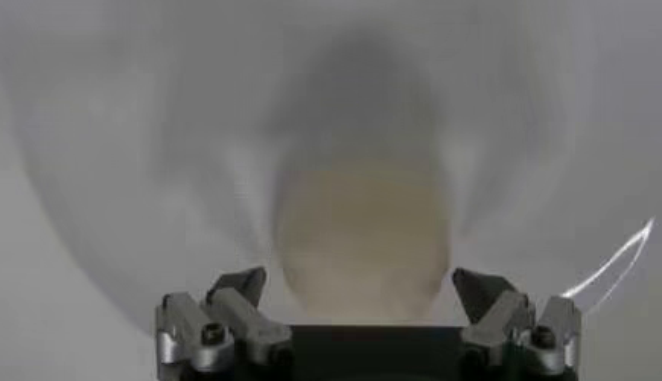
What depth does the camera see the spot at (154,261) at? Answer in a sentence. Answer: The range from the camera to the spot at (154,261) is 9.5 in.
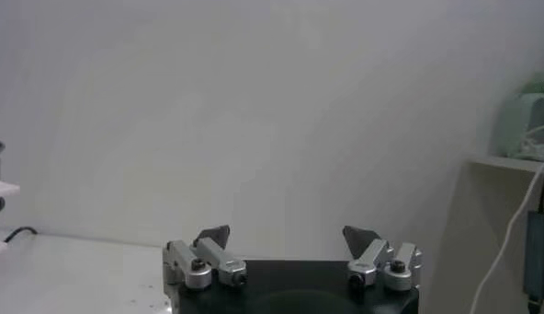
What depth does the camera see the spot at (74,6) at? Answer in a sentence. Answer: The range from the camera to the spot at (74,6) is 23.5 in.
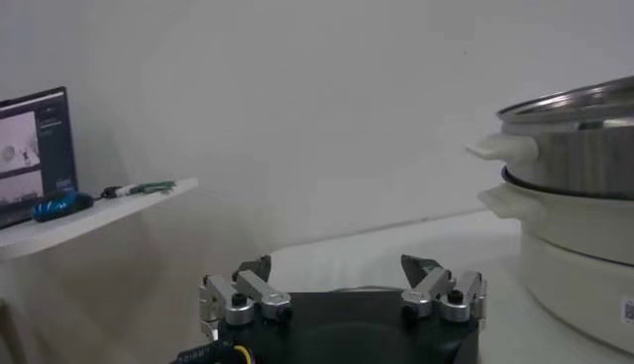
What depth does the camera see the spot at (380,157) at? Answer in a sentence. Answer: The range from the camera to the spot at (380,157) is 27.6 in.
